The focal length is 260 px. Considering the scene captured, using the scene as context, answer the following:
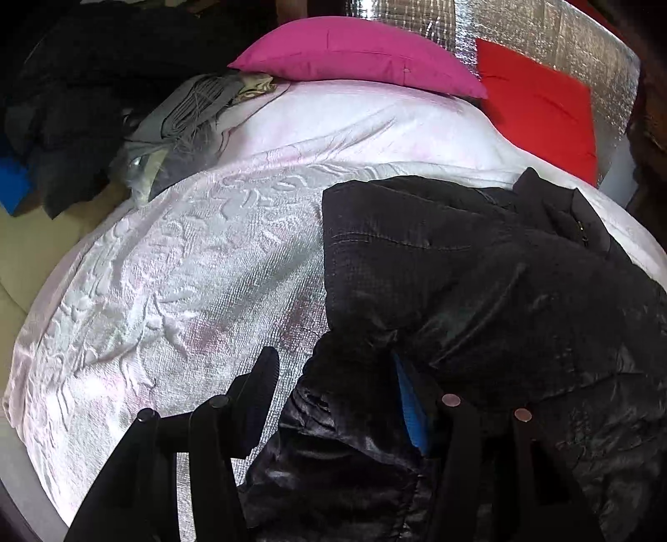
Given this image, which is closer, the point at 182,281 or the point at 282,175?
the point at 182,281

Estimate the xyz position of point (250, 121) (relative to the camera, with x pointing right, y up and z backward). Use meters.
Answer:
(-0.145, 0.287, -0.363)

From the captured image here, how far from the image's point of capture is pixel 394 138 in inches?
12.73

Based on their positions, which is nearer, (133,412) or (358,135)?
(133,412)

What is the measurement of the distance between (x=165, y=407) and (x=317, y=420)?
11.1 cm

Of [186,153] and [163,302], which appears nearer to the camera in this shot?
[163,302]

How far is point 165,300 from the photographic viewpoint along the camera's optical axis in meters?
0.19

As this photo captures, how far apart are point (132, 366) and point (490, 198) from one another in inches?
14.33

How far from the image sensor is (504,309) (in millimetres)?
120

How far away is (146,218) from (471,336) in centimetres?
38.2

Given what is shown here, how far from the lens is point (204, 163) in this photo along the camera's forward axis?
0.36 meters

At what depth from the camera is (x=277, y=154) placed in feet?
1.11

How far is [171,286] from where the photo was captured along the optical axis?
0.20 meters

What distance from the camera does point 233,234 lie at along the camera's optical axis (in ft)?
0.77

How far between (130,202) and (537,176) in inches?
24.46

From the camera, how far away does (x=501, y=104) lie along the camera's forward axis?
16.16 inches

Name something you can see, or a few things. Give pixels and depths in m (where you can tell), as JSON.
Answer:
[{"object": "white bedspread", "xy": [188, 259], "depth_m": 0.218}, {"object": "red cushion", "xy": [542, 121]}]

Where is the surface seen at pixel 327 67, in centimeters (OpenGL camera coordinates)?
(-0.9, 35.0, -29.8)
